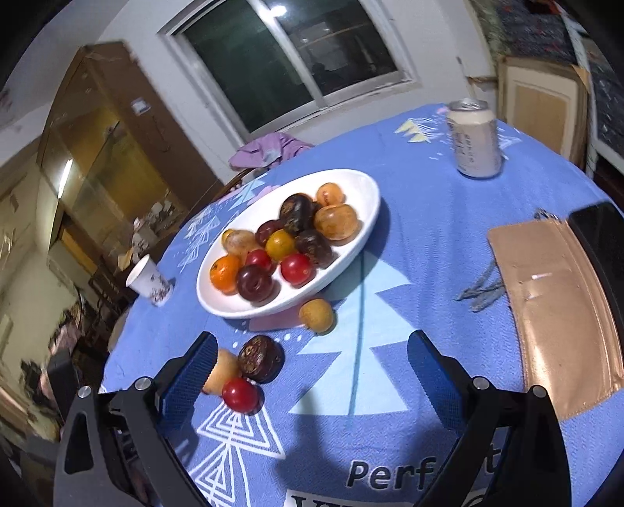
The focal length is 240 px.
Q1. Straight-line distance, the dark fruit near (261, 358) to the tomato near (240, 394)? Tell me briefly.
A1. roughly 1.4 inches

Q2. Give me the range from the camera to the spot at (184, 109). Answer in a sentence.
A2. The camera is 43.3 inches from the spot at (184, 109).

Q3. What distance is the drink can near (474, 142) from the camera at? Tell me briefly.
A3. Approximately 7.7 inches.

